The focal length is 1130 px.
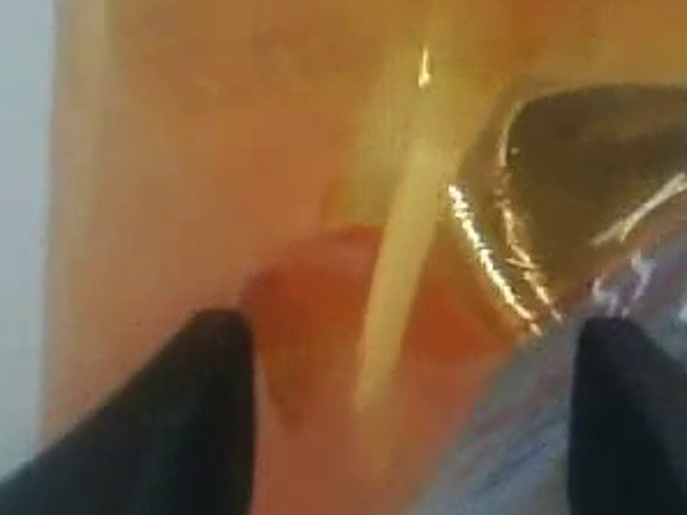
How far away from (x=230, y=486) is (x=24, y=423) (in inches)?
8.44

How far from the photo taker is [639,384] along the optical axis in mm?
100

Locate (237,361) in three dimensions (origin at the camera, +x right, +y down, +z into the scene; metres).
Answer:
(-0.010, 0.009, 0.108)

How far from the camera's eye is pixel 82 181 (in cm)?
34.9

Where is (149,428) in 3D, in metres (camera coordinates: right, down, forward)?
(-0.015, 0.013, 0.091)

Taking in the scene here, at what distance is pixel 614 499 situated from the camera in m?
0.102

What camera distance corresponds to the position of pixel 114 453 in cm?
8.8

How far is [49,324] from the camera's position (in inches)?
12.88

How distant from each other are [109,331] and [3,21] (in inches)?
4.99

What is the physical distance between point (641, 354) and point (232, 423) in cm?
3.9

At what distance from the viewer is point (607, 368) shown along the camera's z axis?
0.342 ft

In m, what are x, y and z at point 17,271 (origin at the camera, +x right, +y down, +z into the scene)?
(-0.092, 0.003, 0.335)

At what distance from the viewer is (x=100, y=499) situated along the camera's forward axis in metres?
0.081

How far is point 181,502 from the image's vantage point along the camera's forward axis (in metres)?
0.091

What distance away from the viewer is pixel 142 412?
0.094 metres
